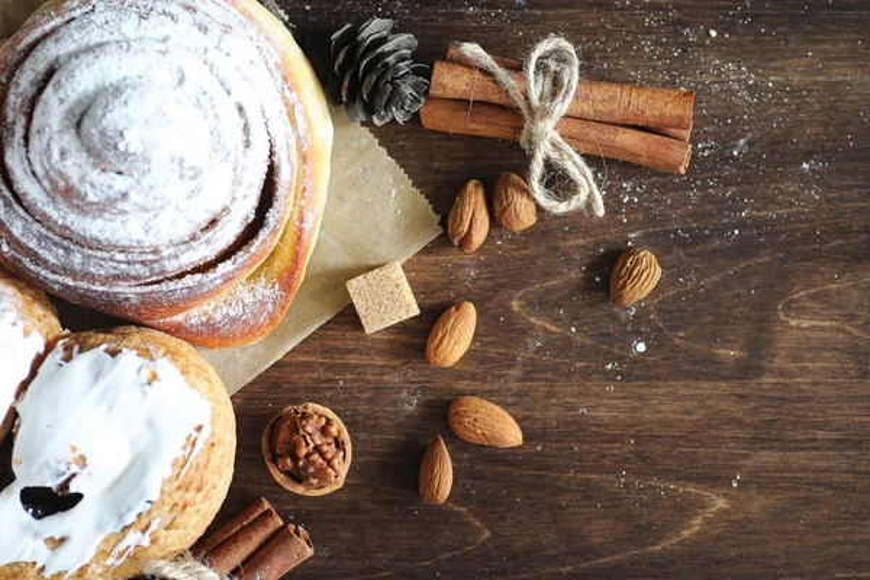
> Roughly how long would you say the cinnamon stick pile at 583,123 is in cm? Just the number.
8.4
> how long the twine bow at 544,118 is in cm? Just the number.
5.2
> I'm curious how wide the walnut shell half is. Give it in cm. Just the number.
2.7
> The pine cone — how wide is it in reality in cm? Just the number.
3.1
> How about the brown sugar cube, does it exceed 0.94 cm across?
yes
